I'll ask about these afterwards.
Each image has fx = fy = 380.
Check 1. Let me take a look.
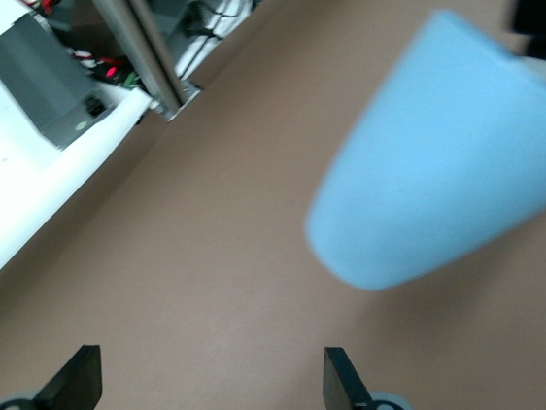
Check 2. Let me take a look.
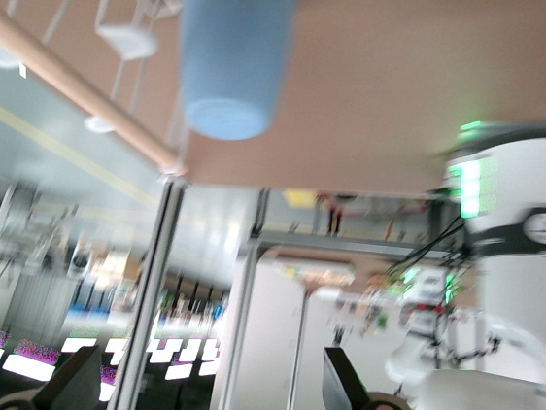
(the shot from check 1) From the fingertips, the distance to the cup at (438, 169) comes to 12.2 cm.
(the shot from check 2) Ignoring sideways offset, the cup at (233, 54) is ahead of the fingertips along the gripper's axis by 7.4 cm.
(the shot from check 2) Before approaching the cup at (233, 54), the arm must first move 0.7 cm right and 15.1 cm up.
